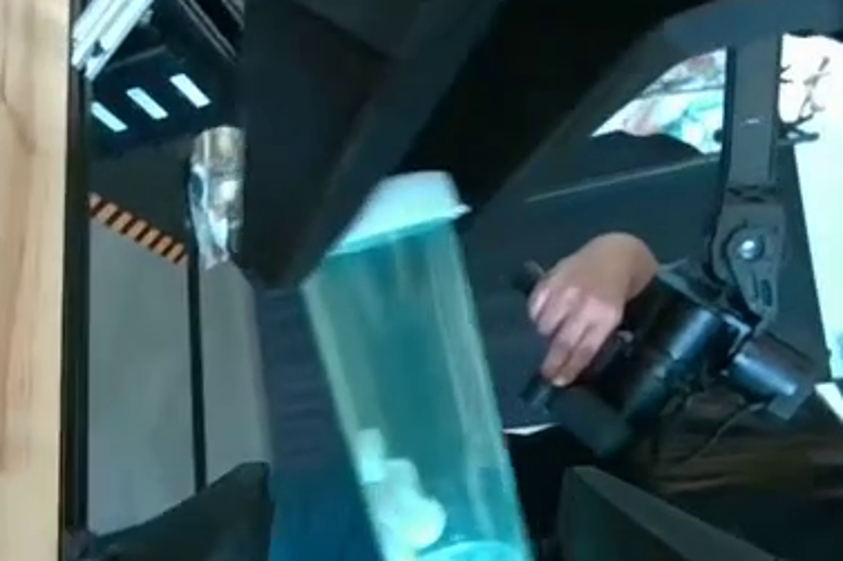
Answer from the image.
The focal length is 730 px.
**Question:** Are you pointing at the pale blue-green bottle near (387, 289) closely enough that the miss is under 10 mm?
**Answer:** No.

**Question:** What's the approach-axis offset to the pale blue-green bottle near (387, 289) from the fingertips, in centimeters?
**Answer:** Approx. 3.3 cm.

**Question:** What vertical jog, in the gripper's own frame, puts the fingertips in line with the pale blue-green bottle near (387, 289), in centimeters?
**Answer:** 2.5 cm up.

